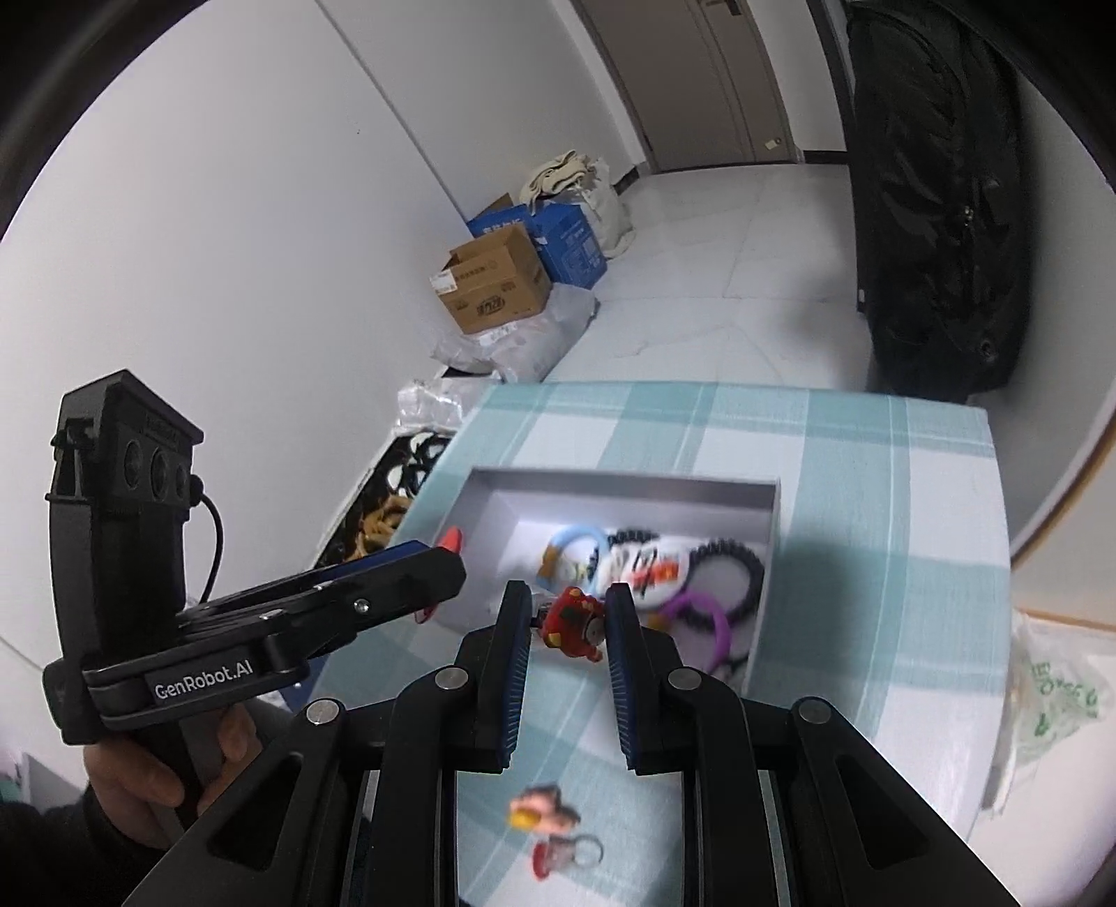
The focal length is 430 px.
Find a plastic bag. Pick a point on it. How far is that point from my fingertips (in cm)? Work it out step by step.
Where the fingertips would meet: pixel (573, 602), depth: about 12.9 cm
Plastic bag: pixel (521, 351), depth: about 106.0 cm
Forward = object depth - fingertip depth = 106.0 - 12.9 = 93.1 cm
Right of the fingertips: about -12.5 cm
Down from the fingertips: about -37.5 cm
Total distance = sqrt(forward^2 + right^2 + down^2) = sqrt(93.1^2 + (-12.5)^2 + (-37.5)^2) = 101.1 cm
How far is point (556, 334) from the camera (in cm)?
110.6
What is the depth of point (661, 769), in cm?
6.5
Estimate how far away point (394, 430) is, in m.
1.141
